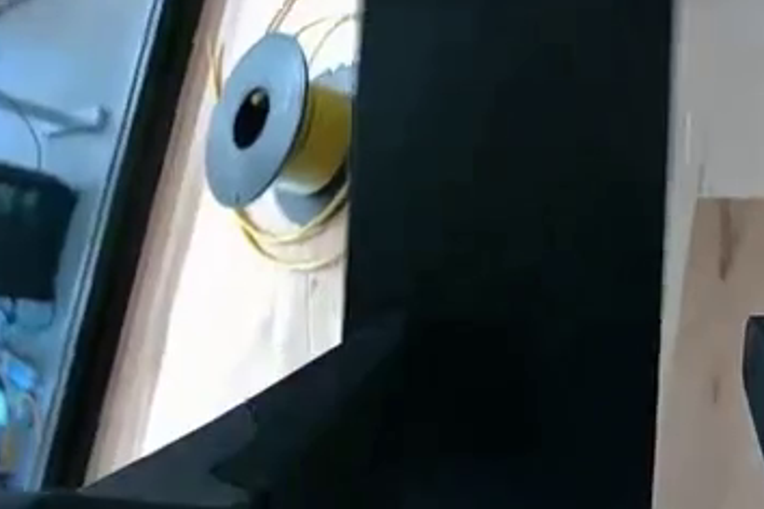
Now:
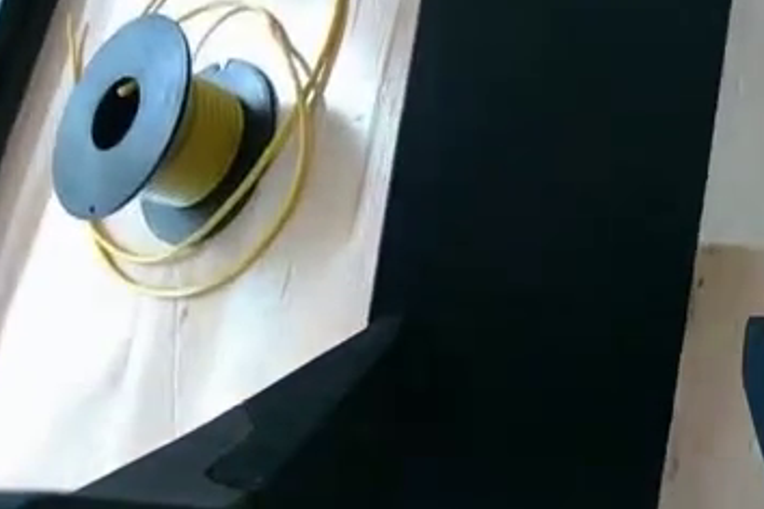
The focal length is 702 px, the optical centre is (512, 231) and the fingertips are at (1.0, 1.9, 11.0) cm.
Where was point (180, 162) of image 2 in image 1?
[304, 154]
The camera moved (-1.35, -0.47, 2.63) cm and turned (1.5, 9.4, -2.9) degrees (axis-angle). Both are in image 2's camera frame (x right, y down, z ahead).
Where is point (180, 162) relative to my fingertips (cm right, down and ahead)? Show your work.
In image 1: (304, 154)
Lens distortion: small
With the camera's turn undone = (304, 154) rotated by (-1.5, -9.4, 2.9) degrees = (176, 154)
Parallax in y = 154 − 162 = -8 px, too small to triangulate
Depth by eye ≈ 20.7 cm
Right of the camera = (x − centre x) × depth ÷ focal length = (180 − 512) × 20.7 ÷ 702 = -9.8 cm
Down from the camera = (y − centre y) × depth ÷ focal length = (162 − 231) × 20.7 ÷ 702 = -2.0 cm
From the fingertips = (right, down, depth) − fingertips = (-9.8, -2.0, 20.7) − (1.0, 1.9, 11.0) = (-10.8, -3.9, 9.7) cm
Between the fingers? no
